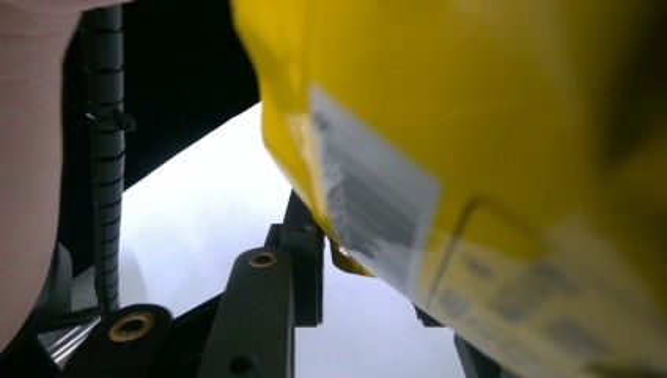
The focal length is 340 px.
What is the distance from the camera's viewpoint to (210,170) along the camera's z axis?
13.97 inches

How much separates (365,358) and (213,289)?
127mm

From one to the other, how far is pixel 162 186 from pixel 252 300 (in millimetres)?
342

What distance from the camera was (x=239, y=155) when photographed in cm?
35.7

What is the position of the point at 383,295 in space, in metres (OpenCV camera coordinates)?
(0.031, 0.067, 0.214)

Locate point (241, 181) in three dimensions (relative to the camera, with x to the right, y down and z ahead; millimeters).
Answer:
(-88, -6, 328)

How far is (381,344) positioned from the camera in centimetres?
19.6

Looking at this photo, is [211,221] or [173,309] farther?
[211,221]

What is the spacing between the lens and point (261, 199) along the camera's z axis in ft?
1.000

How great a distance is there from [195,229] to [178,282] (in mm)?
51

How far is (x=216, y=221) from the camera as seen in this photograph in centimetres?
30.4

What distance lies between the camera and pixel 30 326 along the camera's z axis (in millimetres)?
217

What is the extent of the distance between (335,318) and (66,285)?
0.202m

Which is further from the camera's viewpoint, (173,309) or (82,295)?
(82,295)

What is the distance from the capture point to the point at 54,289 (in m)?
0.233

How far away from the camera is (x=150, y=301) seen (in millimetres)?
268

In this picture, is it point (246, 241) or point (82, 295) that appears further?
point (82, 295)
